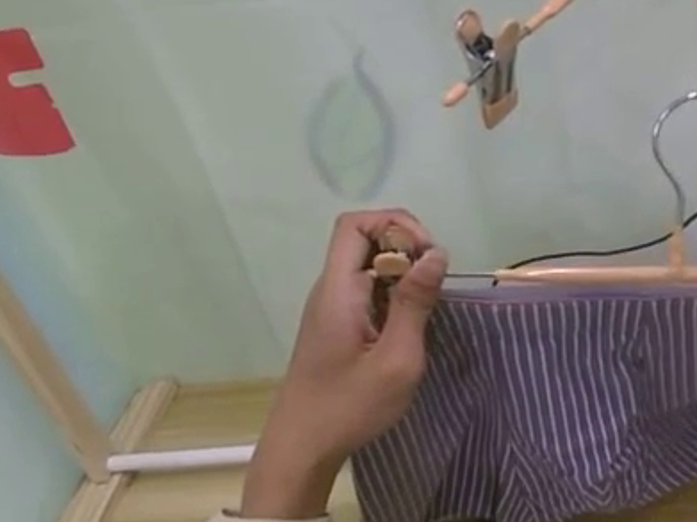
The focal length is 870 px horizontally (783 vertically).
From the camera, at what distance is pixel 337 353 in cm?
38.1

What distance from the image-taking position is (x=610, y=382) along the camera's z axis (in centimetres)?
42.6

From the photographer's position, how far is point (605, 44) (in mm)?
553

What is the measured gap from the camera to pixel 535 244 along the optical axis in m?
0.640

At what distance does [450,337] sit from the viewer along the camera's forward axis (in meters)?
0.433

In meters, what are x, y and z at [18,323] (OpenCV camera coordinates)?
(-0.215, 0.046, 0.614)

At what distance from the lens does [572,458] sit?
0.455m

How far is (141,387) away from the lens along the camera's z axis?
773mm

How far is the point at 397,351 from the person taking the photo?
1.247 ft

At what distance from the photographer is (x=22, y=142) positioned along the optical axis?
651 mm
